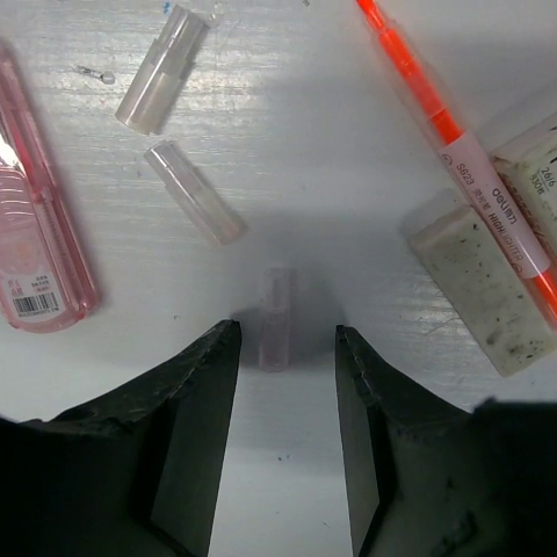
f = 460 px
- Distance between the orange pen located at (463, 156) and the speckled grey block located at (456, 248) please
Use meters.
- 0.026m
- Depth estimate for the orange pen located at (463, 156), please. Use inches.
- 4.9in
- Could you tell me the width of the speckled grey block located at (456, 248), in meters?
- 0.020m
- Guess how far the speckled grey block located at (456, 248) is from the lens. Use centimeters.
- 12.9cm
